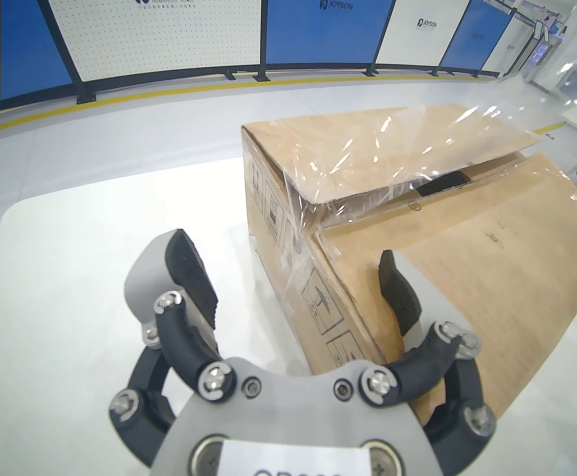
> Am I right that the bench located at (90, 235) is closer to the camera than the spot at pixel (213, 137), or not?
Yes.
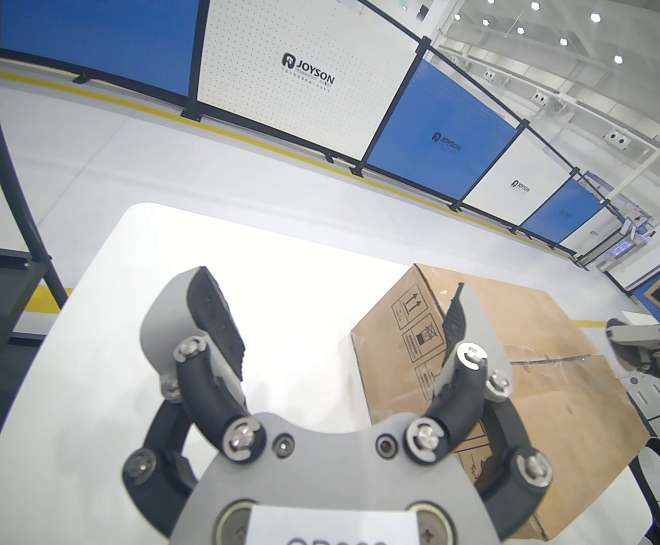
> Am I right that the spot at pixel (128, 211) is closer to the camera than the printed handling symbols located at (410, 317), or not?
No.
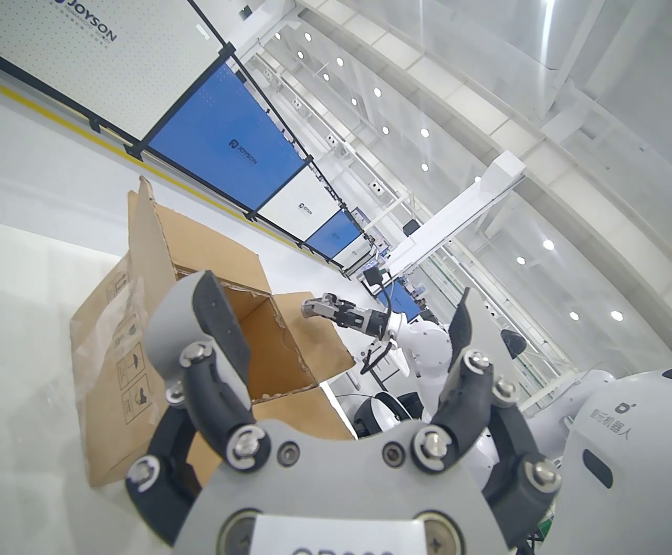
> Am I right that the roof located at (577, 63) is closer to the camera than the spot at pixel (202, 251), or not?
No.
